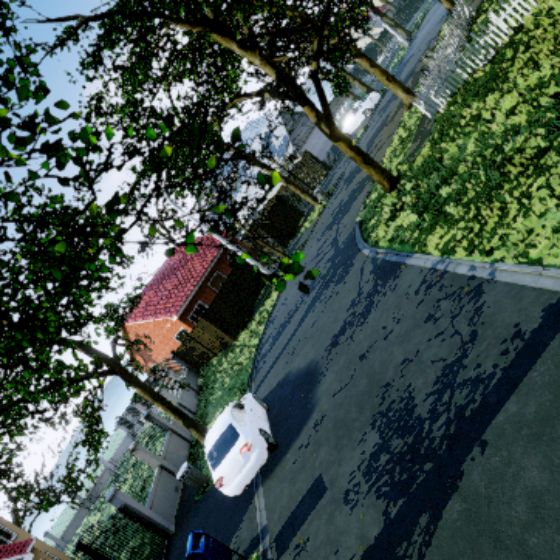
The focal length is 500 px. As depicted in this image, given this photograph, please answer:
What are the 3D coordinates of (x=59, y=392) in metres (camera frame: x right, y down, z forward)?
(-3.94, 2.01, 8.23)

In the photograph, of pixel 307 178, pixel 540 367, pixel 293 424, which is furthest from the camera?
pixel 307 178

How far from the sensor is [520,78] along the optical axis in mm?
14529

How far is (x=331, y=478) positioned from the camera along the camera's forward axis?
360 inches

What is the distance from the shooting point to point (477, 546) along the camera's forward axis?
5.45 metres

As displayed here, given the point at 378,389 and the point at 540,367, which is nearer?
the point at 540,367

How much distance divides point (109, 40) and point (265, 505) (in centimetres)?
1603

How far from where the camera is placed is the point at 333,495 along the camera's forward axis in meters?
8.68

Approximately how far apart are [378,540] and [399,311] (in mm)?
5800

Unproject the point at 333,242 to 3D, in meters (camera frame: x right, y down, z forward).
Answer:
(2.28, -1.55, 23.56)

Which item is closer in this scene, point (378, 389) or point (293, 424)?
point (378, 389)

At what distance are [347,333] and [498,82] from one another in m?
8.78

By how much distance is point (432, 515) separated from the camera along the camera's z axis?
6.34 meters

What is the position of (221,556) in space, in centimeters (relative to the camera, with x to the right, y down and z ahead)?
(-112, 531, 881)

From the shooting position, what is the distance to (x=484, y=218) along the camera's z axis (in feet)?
36.3

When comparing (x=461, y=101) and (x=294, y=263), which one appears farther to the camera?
(x=461, y=101)

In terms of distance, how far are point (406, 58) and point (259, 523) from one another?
1792 inches

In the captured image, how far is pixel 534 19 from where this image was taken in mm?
17015

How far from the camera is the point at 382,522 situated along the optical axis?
7055 mm

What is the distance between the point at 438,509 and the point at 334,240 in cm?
1777

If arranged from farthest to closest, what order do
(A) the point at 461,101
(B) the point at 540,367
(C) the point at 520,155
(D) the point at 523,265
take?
(A) the point at 461,101 > (C) the point at 520,155 > (D) the point at 523,265 > (B) the point at 540,367

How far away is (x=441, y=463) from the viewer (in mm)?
6907

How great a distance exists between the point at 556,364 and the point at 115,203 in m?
5.57
